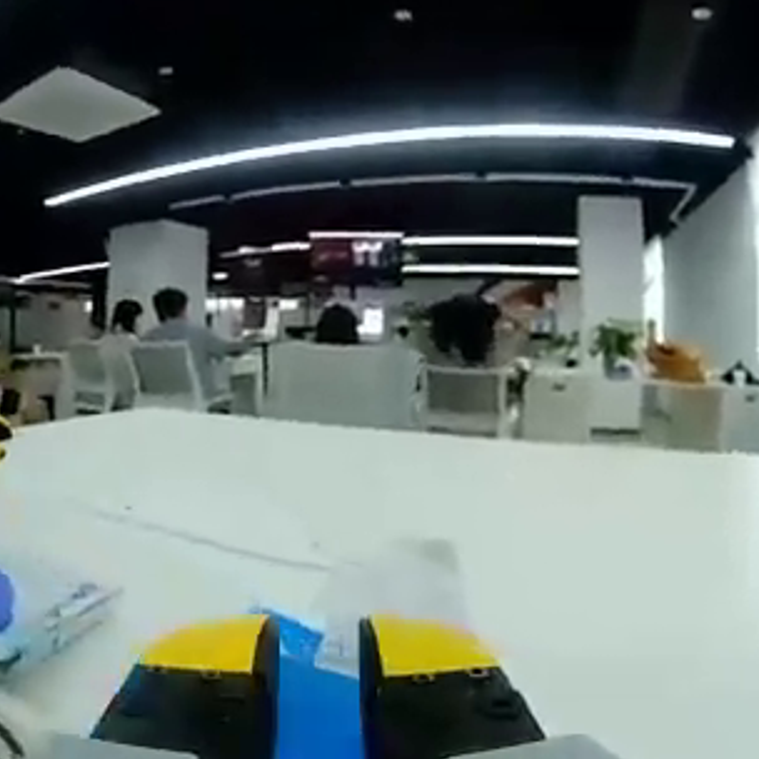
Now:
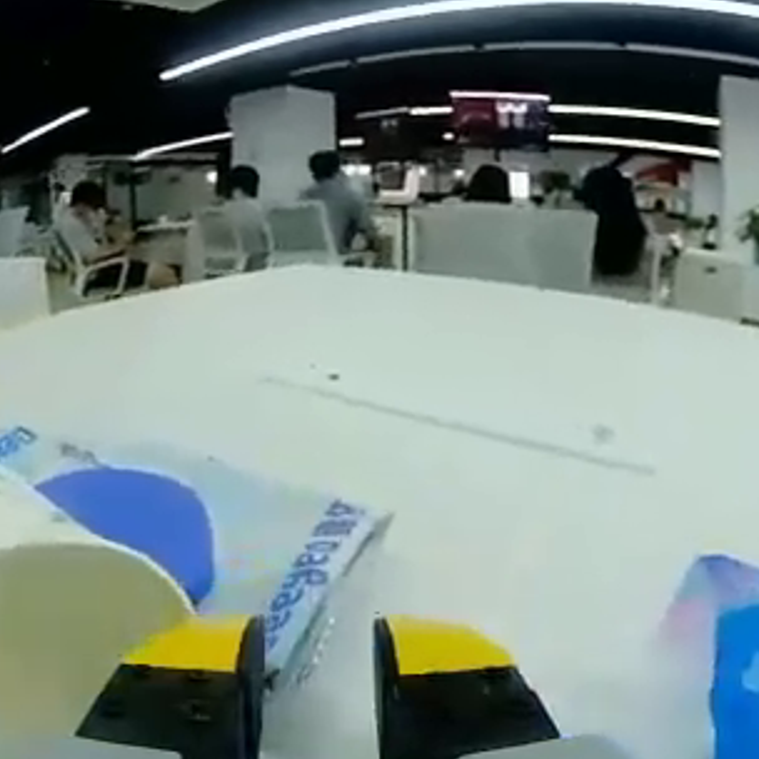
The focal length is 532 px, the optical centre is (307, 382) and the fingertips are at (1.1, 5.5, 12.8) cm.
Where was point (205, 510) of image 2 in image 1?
[12, 582]
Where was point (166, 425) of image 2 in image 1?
[10, 532]
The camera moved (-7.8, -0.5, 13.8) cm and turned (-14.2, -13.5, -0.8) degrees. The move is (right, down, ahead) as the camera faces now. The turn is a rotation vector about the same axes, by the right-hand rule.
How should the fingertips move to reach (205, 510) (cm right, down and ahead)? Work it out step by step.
In image 1: (12, 582)
Lens distortion: too large to triangulate
Depth: about 20.9 cm
Right of the camera: about -4.1 cm
Down from the camera: about 5.2 cm
From the fingertips = (right, down, depth) - fingertips = (-4.1, 5.2, 20.9) - (1.1, 5.5, 12.8) = (-5.2, -0.3, 8.1) cm
Between the fingers? no
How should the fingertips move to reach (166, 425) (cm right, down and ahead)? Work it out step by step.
In image 1: (10, 532)
Lens distortion: too large to triangulate
Depth: about 34.0 cm
Right of the camera: about -9.3 cm
Down from the camera: about 2.9 cm
From the fingertips = (right, down, depth) - fingertips = (-9.3, 2.9, 34.0) - (1.1, 5.5, 12.8) = (-10.4, -2.6, 21.2) cm
Between the fingers? no
